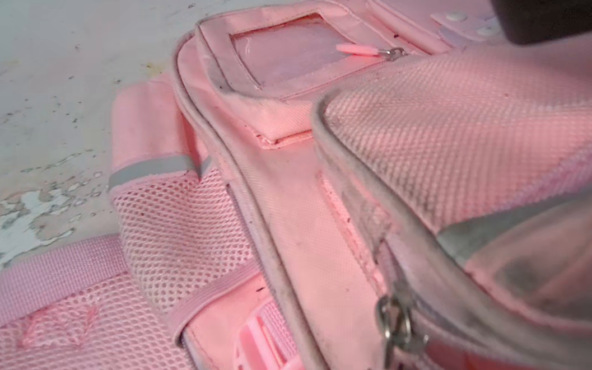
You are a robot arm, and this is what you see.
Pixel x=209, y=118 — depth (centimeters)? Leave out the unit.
19.8
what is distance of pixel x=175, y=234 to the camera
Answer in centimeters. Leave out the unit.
18.8
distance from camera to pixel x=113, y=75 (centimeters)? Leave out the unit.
35.7
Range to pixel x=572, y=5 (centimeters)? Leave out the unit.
5.1
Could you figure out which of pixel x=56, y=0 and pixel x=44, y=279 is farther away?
pixel x=56, y=0
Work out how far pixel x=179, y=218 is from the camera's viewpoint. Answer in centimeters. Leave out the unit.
19.3
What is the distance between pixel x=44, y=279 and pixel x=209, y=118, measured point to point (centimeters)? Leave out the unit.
12.8
